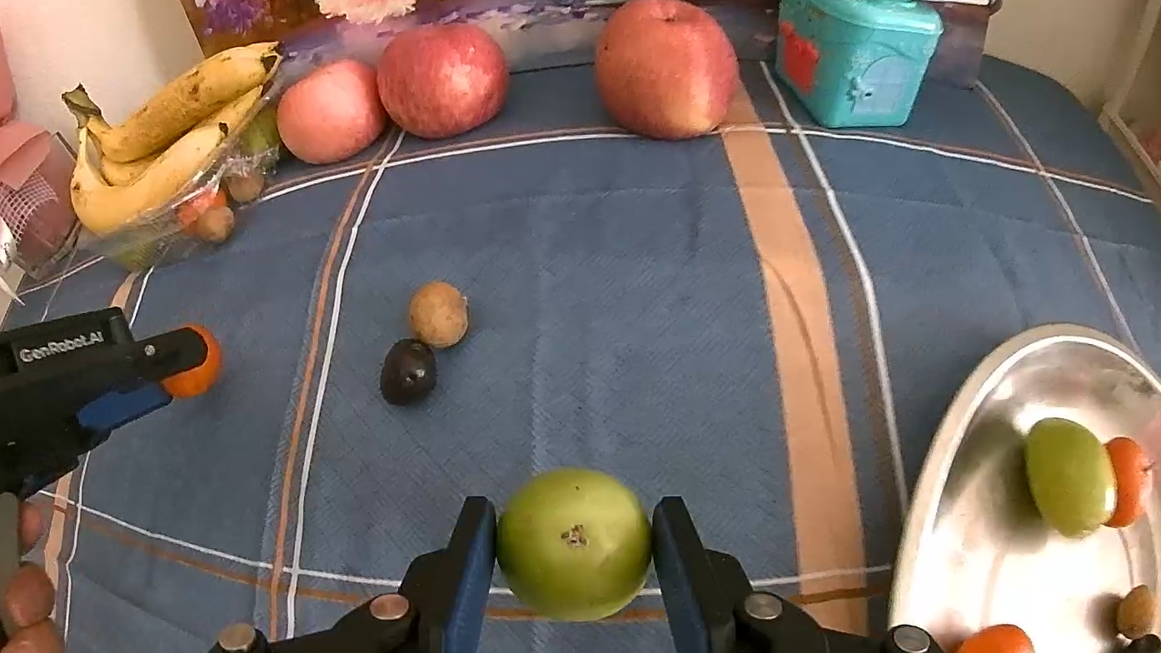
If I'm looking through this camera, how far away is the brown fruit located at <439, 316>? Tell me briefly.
Roughly 19.6 cm from the viewpoint.
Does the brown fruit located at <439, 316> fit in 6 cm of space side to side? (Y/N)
Y
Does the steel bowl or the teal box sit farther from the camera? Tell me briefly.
The teal box lies farther out.
